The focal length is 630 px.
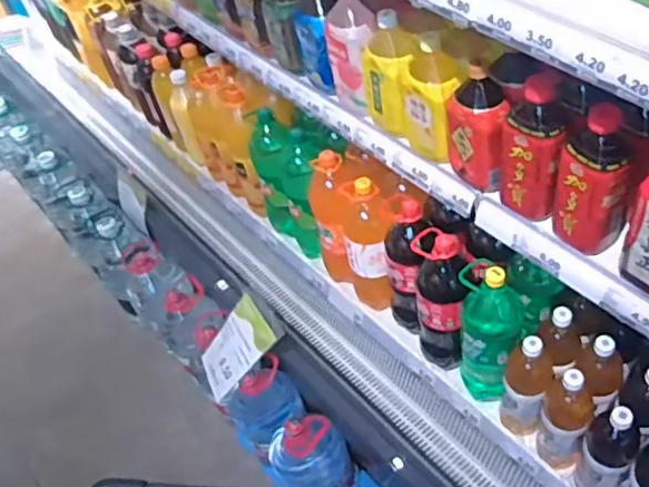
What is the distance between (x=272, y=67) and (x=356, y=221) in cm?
35.1

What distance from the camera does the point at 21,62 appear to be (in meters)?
2.458

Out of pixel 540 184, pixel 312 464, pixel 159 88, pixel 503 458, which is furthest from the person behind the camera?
pixel 159 88

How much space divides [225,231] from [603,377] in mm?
1056

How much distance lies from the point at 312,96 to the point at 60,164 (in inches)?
42.94

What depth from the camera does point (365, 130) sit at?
112.4cm

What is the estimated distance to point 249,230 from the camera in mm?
1651

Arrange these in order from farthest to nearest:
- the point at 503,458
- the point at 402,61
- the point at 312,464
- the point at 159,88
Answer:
the point at 159,88 > the point at 312,464 > the point at 503,458 > the point at 402,61

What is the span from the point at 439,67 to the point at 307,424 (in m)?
0.717

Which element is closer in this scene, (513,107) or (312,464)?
(513,107)

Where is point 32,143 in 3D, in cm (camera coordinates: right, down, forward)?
(-89.0, -30.5, 217.0)

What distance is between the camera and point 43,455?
175.5cm

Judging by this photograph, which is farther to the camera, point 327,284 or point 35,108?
point 35,108

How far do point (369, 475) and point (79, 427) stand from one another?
33.04 inches

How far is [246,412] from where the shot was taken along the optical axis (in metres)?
1.408

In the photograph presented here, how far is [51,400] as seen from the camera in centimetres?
187.6

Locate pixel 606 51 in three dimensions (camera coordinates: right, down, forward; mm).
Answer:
(287, -195, 616)

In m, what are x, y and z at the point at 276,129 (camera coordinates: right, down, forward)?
(-0.091, -0.233, 1.363)

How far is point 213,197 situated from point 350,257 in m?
0.609

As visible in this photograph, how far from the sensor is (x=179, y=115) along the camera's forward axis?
5.442ft

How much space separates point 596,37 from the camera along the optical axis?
2.051ft

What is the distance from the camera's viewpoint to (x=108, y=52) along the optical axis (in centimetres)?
184.3

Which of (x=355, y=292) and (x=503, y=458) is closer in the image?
(x=503, y=458)
